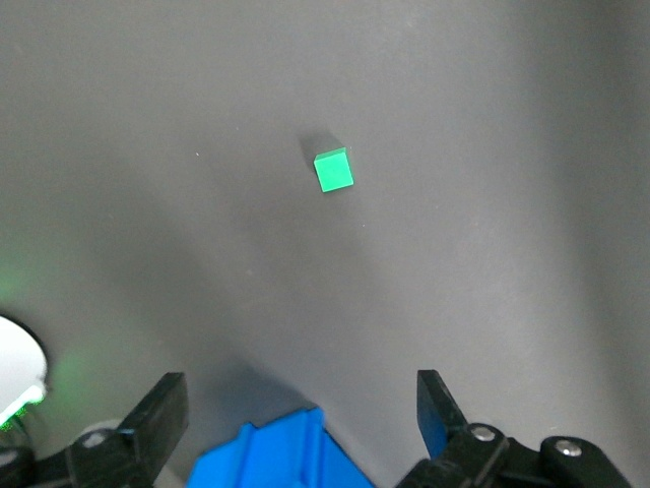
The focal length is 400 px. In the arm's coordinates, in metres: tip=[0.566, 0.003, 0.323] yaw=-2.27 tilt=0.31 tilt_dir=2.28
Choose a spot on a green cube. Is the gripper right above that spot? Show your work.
Green cube: pixel (333, 169)
Going straight down, the gripper lands at: (332, 193)
Gap right in the picture ≈ 0.004 m
Gap up in the picture ≈ 0.034 m
Picture right, in the arm's axes = (cos(yaw), sin(yaw)) = (cos(-2.27), sin(-2.27)) = (-0.644, -0.765)
Picture up, in the arm's axes = (-sin(yaw), cos(yaw)) = (0.765, -0.644)
Move = gap right · picture right + gap up · picture up = 0.004 · (-0.644, -0.765) + 0.034 · (0.765, -0.644) = (0.023, -0.025) m
Goal = tip + move = (0.566, 0.003) + (0.023, -0.025) = (0.589, -0.022) m
Length of the move = √(0.023² + (-0.025)²) = 0.034 m
Lined up (within 0.02 m)? 0.034 ≥ 0.02, so no
